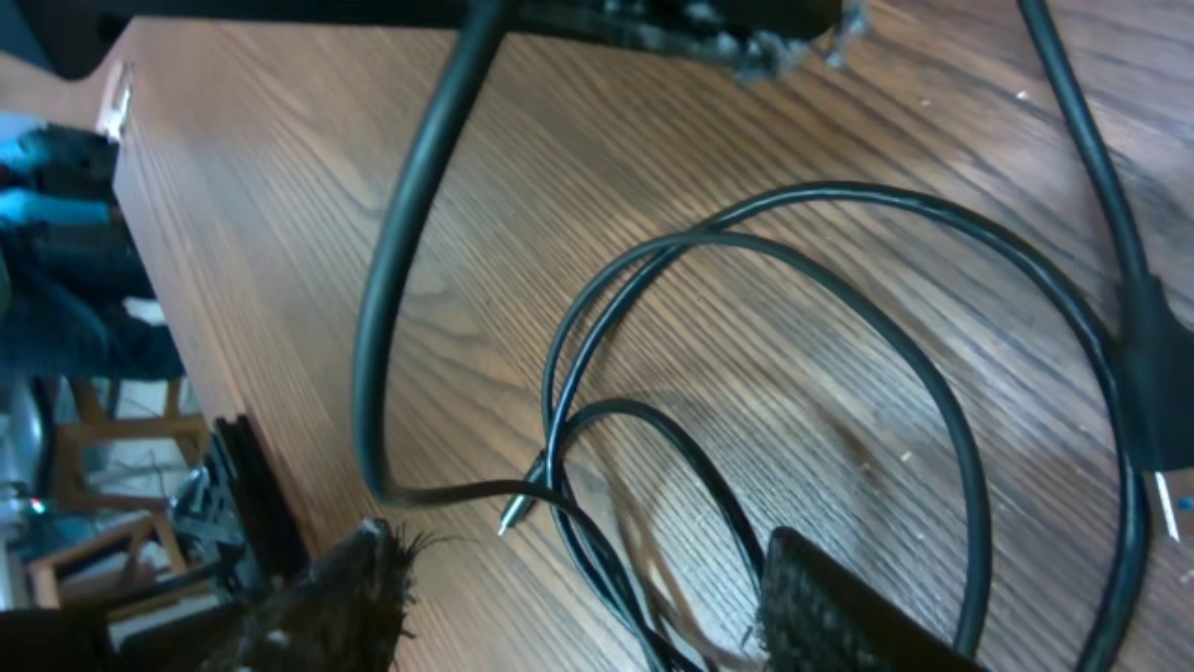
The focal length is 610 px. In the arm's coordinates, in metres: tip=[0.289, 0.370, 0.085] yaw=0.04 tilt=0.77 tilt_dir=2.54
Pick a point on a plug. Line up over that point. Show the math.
Plug: at (1153, 355)
Going straight down, the gripper lands at: (799, 457)
Offset right in the picture ≈ 0.072 m
Offset up in the picture ≈ 0.031 m
Picture right, in the arm's axes = (cos(yaw), sin(yaw)) = (cos(0.04), sin(0.04)) = (0.999, 0.040)
Picture up, in the arm's axes = (-sin(yaw), cos(yaw)) = (-0.040, 0.999)
Move = offset right × picture right + offset up × picture up = 0.072 × (0.999, 0.040) + 0.031 × (-0.040, 0.999) = (0.071, 0.034) m
New position = tip + move = (0.289, 0.370) + (0.071, 0.034) = (0.360, 0.404) m
Length of the move = √(0.071² + 0.034²) = 0.079 m
Lined up before the move (within 0.02 m)? 0.079 ≥ 0.02, so no
